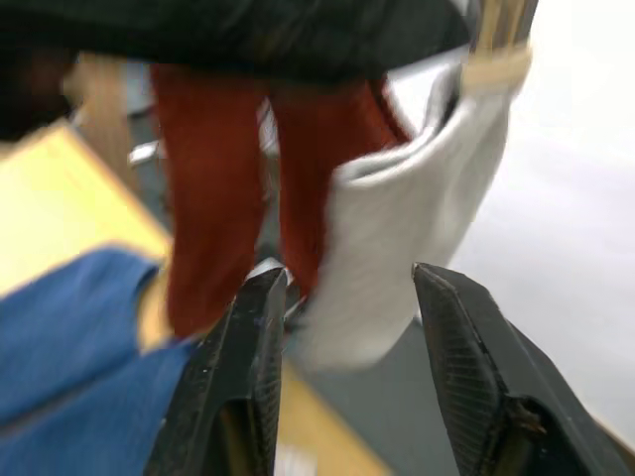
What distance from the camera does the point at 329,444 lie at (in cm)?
22.0

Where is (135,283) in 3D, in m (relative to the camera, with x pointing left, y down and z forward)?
(0.128, 0.033, 0.268)

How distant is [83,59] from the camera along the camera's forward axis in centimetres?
7.5

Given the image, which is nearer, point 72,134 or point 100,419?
point 100,419

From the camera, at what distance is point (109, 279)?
0.874 feet

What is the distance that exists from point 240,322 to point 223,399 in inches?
0.62

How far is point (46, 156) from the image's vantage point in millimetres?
389

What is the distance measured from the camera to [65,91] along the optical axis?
0.087 metres

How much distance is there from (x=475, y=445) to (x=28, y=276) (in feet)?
1.047

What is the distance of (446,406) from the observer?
0.077 metres

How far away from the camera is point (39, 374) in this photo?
21.9 cm

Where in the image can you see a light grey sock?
(417, 197)

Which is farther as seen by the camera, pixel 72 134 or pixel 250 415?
pixel 72 134

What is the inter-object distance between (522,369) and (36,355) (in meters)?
0.263

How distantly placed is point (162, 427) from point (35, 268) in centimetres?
29.5

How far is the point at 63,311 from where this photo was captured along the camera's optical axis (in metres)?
0.247

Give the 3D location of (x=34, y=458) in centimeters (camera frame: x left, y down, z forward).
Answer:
(14.0, 11.0, 18.8)

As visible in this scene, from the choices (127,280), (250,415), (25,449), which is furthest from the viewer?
(127,280)
